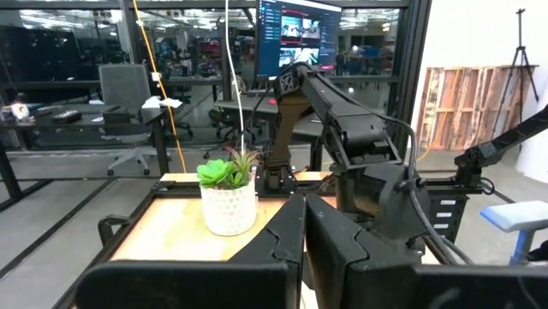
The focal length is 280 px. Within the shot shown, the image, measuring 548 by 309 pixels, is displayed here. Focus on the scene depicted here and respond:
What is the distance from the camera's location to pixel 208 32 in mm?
3267

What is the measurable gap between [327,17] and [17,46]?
3597 mm

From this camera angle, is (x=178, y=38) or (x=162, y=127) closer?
(x=162, y=127)

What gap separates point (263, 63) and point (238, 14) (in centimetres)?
232.7

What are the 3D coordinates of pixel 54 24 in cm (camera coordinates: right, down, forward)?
(-247.1, -147.4, 305.0)

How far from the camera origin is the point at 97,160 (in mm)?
3112

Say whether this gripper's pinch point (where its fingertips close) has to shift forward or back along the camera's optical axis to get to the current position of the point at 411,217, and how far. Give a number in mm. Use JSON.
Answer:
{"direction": "forward", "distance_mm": 194}

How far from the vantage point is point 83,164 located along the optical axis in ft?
9.891

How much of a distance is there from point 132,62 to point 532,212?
361.2 cm

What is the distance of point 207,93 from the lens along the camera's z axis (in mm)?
3450

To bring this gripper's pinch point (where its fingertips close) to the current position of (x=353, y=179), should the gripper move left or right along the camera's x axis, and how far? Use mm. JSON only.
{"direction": "right", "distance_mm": 91}

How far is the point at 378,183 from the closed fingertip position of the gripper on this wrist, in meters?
0.244

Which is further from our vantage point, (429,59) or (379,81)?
(379,81)

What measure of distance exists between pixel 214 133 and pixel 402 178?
3.453 meters

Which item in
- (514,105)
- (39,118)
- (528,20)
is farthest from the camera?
(514,105)

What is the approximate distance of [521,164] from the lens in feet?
9.848

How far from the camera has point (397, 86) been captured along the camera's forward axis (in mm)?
3289

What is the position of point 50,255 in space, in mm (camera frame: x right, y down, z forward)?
(-1425, 615, 1725)

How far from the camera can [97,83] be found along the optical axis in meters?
3.228

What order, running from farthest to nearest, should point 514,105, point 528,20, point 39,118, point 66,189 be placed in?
point 514,105 → point 528,20 → point 66,189 → point 39,118

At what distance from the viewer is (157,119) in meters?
2.165

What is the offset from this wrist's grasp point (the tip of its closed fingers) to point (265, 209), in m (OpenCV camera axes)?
(-0.040, 0.127, 0.675)

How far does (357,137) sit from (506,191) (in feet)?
9.789

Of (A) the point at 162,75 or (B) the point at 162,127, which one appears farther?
(A) the point at 162,75

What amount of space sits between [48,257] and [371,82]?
3557 mm

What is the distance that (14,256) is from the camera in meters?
1.717

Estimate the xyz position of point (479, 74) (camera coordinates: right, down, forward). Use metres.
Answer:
(2.375, -0.969, 3.203)
